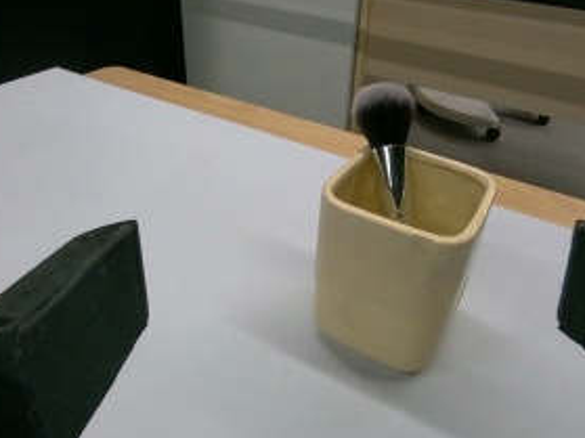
Does the cup at (403, 263) or pixel (70, 189) sit farther from the camera? Pixel (70, 189).
Estimate, in the real 3D scene, the distance from pixel (30, 107) to the cup at (403, 263). Report lengths in centimetres. Round it. 53 cm.
Is the camera more than 49 cm away from pixel (422, 309)? Reply YES or NO. NO.
How far from the camera would you say pixel (103, 26) is? Report lengths in centimetres. Round it. 144 cm.
